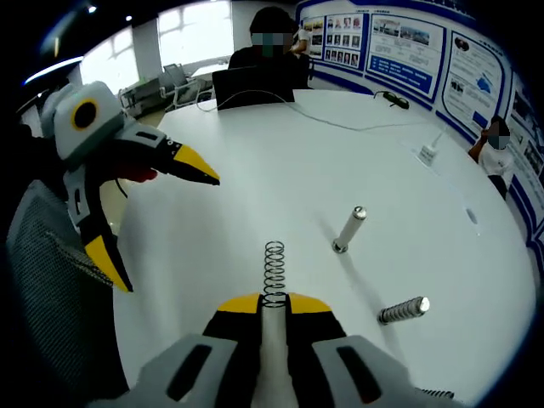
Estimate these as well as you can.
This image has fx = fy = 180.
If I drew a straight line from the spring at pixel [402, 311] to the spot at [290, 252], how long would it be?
11.7 centimeters
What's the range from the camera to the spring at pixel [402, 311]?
9.3 centimeters
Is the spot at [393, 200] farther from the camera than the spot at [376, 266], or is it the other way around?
the spot at [393, 200]
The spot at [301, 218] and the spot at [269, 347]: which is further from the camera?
the spot at [301, 218]
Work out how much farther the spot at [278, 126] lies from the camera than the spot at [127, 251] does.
18.4 centimeters
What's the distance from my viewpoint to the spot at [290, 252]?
16.9 centimeters
